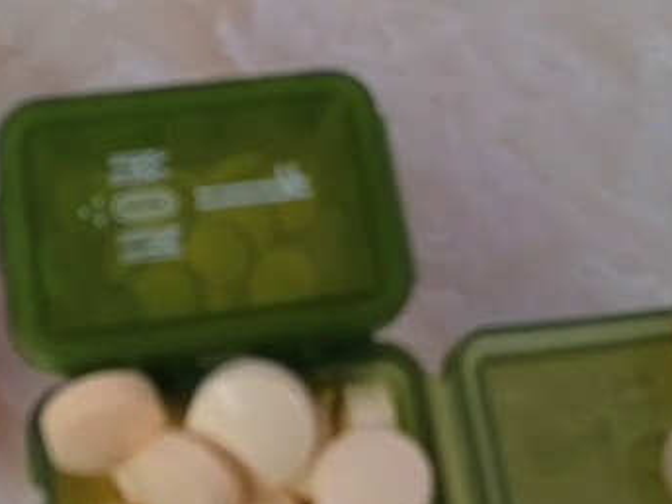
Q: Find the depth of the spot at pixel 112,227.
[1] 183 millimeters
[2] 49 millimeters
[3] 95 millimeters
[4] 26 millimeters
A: 3
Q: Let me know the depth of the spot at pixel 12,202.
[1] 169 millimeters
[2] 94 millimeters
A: 2
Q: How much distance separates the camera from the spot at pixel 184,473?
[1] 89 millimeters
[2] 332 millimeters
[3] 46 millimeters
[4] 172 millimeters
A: 1
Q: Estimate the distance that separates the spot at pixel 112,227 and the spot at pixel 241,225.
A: 13 millimeters.
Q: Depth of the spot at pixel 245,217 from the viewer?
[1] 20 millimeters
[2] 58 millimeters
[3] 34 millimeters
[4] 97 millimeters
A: 4
